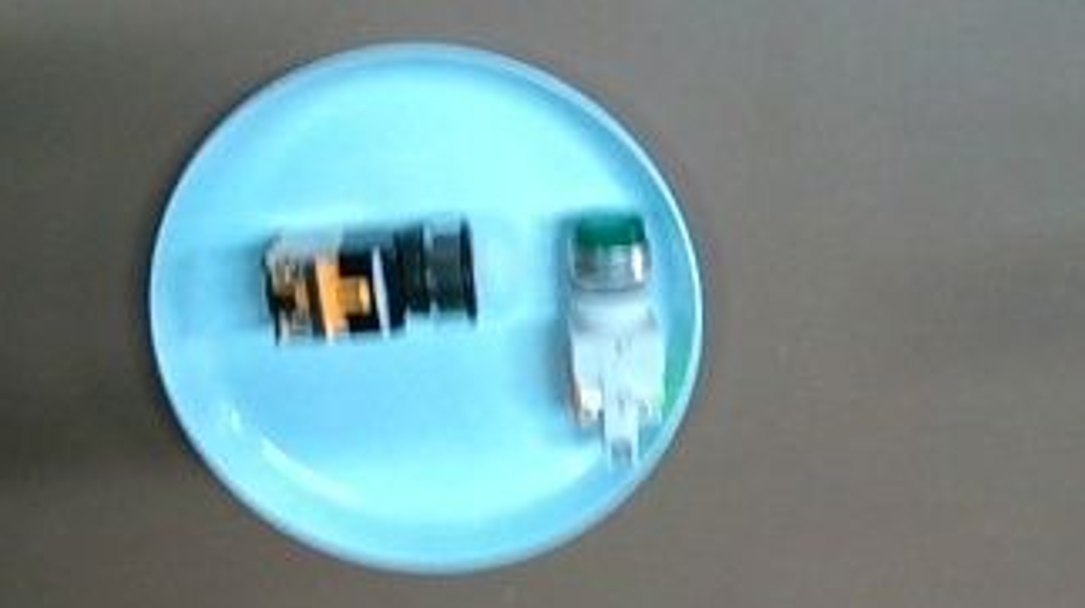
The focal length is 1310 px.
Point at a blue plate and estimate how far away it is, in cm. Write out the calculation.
Pixel: (418, 451)
Opposite edges: (152, 307), (700, 307)
Span in pixels = 700 - 152 = 548 px
True span ≈ 18.4 cm
Depth = focal length × true span / span in pixels = 1310 × 18.4 / 548 = 44.0 cm
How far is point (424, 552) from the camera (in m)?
0.478
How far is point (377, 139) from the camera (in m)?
0.424
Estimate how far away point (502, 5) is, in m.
0.411
